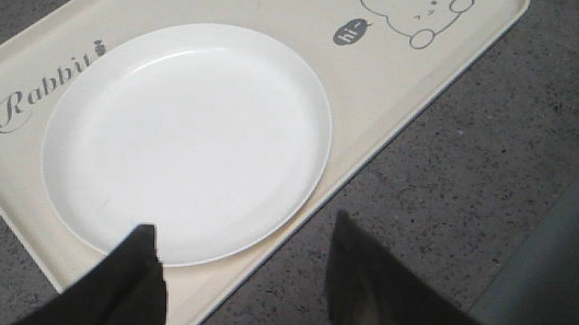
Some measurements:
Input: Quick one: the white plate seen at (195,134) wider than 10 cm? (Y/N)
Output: Y
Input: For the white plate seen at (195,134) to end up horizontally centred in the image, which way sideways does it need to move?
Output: right
